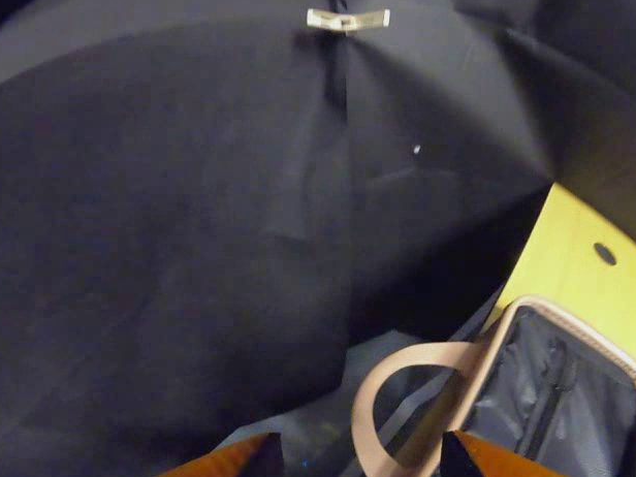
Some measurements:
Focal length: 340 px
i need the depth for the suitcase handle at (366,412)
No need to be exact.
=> The depth is 8 inches.
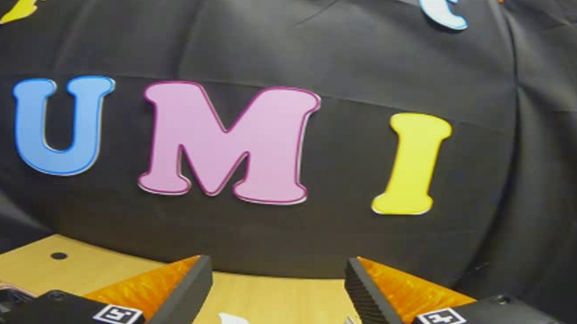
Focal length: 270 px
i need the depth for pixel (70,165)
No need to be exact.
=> The depth is 20 inches.
